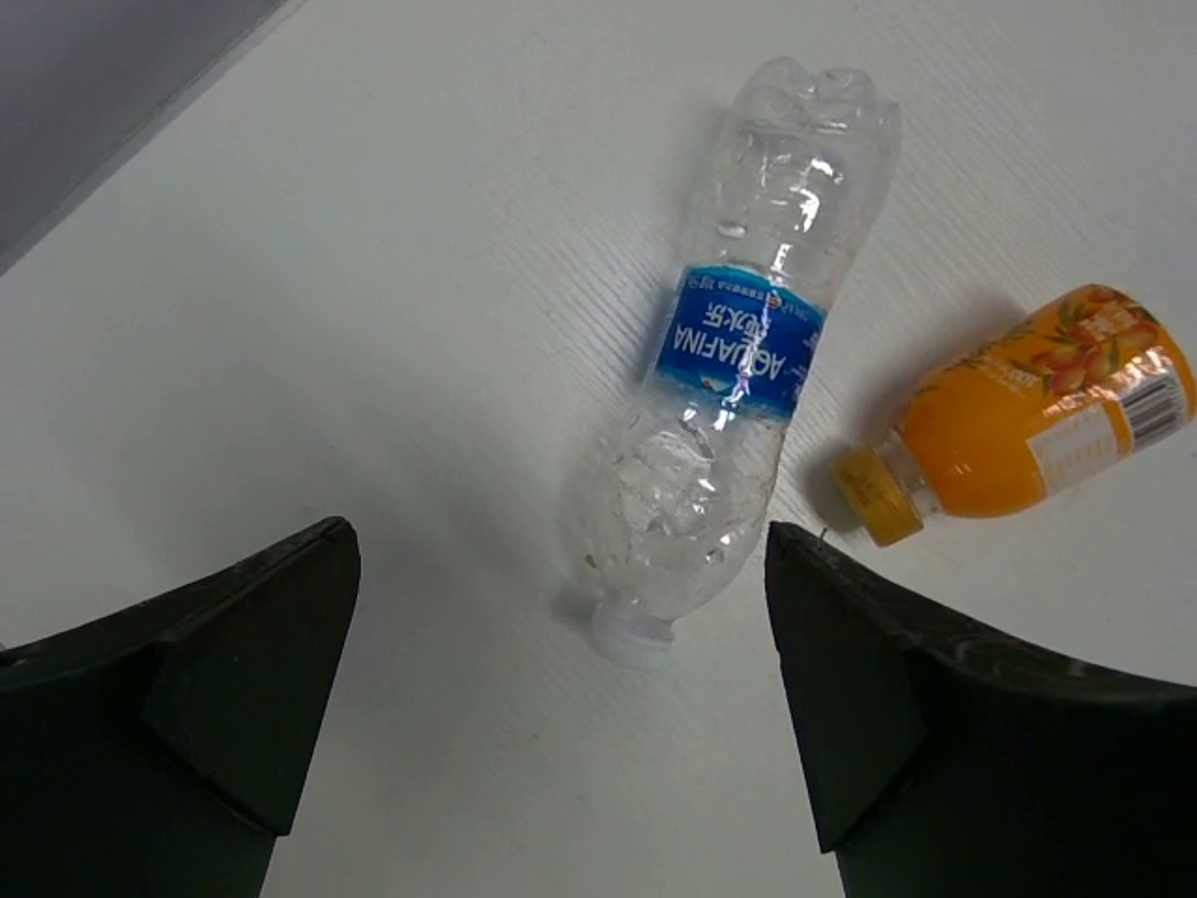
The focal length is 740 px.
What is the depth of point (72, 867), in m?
0.072
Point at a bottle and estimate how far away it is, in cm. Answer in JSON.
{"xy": [805, 158], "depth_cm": 25.5}
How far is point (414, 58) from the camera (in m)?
0.300
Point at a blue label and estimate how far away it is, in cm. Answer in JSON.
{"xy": [741, 337], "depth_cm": 25.1}
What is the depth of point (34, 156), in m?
0.299
